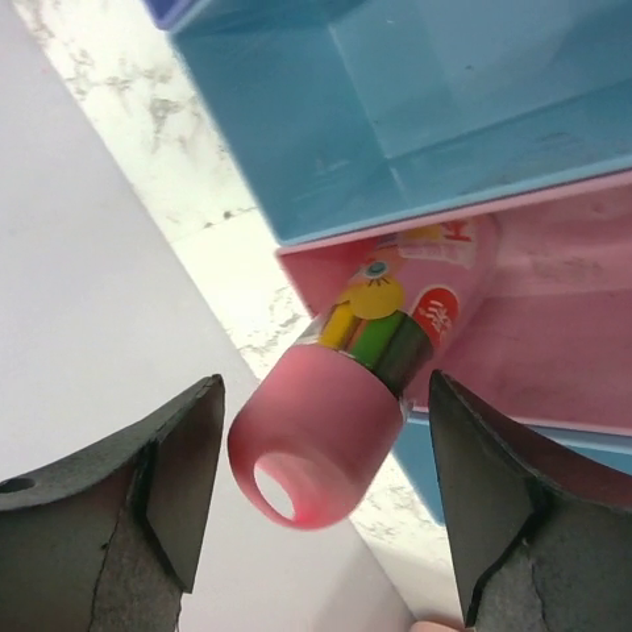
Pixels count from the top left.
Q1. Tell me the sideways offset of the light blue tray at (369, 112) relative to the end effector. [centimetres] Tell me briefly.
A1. It comes to 1.7 cm to the right.

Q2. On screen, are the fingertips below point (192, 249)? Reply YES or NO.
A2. YES.

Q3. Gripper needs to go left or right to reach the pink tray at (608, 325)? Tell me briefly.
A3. Right, no doubt.

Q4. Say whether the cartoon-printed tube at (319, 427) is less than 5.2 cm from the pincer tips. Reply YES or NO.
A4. YES.

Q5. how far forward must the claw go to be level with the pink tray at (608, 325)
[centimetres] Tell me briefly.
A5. 2.9 cm.

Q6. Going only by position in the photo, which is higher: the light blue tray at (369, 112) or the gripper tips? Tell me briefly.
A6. The light blue tray at (369, 112) is higher in the photo.

